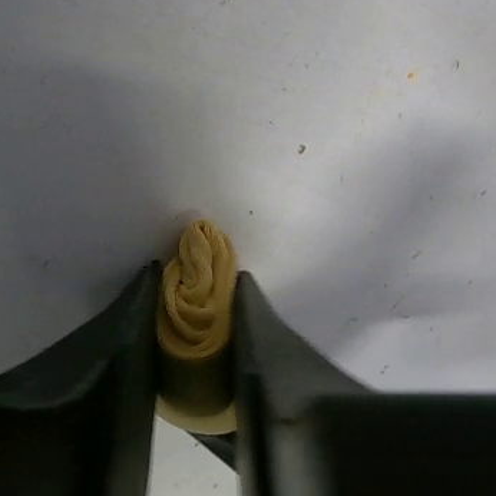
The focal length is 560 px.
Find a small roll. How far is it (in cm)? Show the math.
Position in the image: (199, 278)
Endpoints: (197, 221), (197, 432)
Span in pixels = 432 - 221 = 211 px
True span ≈ 5.3 cm
Distance = focal length × true span / span in pixels = 560 × 5.3 / 211 = 14.1 cm
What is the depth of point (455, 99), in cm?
19.1
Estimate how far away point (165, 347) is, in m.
0.127
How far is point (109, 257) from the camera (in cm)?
14.0
